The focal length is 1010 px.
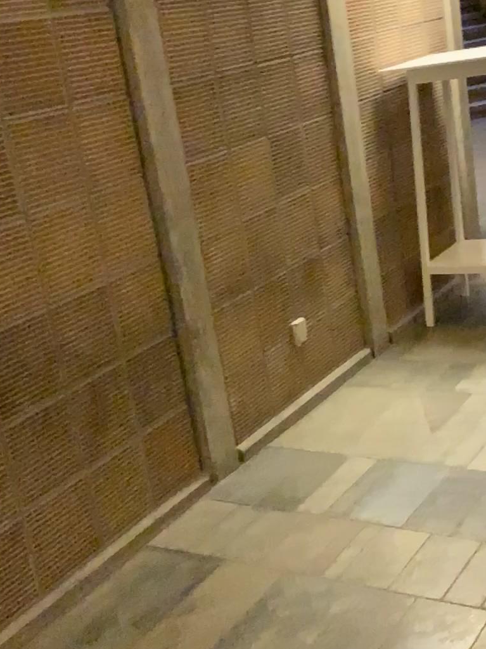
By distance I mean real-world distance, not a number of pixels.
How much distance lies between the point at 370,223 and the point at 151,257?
1.42 meters

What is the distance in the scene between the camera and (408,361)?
13.9 feet

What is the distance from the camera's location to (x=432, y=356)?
13.9ft

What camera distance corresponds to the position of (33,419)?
2.78m

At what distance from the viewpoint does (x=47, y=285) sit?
2.81 metres

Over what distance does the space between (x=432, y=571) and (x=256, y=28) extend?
6.63 feet

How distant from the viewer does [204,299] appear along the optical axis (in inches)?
134

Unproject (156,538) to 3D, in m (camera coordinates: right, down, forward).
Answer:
(-0.27, 0.66, 3.14)

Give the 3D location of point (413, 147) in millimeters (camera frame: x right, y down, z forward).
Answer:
(800, -830, 4725)

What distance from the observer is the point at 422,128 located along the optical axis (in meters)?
4.85

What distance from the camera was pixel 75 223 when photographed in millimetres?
2899

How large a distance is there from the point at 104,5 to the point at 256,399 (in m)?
1.50

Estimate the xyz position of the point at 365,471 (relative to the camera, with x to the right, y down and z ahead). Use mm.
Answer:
(406, 485, 3344)

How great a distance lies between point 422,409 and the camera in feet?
12.2

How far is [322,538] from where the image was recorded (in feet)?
9.75
